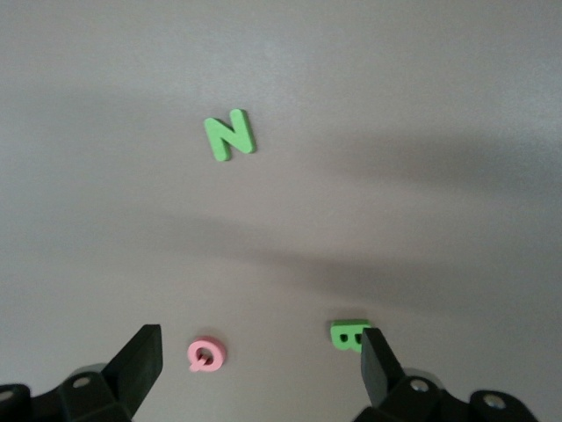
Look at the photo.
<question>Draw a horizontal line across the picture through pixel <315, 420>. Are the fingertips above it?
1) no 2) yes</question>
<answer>2</answer>
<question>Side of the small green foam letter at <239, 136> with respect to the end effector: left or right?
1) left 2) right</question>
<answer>1</answer>
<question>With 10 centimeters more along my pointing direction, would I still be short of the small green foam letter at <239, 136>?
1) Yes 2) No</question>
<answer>2</answer>
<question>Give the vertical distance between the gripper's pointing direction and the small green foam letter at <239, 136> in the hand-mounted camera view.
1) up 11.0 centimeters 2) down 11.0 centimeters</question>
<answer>1</answer>
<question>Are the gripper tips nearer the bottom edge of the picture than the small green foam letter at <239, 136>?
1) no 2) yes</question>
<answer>2</answer>
